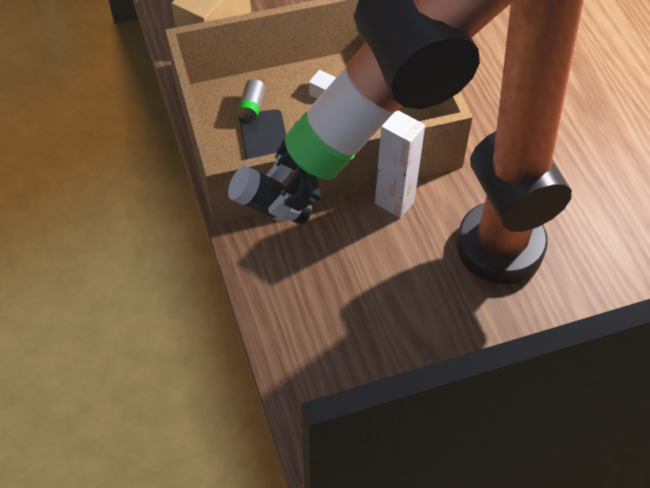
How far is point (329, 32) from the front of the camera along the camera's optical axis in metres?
1.61

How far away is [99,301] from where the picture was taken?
2353mm

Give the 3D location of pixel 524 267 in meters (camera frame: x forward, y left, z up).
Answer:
(1.389, -0.285, -0.034)

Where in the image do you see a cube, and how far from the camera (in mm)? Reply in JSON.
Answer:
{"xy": [320, 83], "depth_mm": 1582}

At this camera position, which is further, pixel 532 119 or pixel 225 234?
pixel 225 234

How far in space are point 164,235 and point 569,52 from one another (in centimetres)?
156.2

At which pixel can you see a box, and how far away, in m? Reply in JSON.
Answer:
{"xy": [398, 163], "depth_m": 1.377}

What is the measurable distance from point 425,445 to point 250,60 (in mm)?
907

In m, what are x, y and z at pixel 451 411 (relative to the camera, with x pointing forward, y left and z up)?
(0.830, -0.108, -0.142)

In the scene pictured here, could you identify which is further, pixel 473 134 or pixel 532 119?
pixel 473 134

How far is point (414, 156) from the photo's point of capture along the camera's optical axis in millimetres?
1377

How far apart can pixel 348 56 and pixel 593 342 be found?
0.96m

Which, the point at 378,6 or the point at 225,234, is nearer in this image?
the point at 378,6

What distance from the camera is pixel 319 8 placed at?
1564 mm

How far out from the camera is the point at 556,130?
1.18m

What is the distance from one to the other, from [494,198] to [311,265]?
299 mm

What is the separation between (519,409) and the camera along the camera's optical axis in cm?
88.3

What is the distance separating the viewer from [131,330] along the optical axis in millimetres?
2309

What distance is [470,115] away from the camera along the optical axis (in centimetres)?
143.4
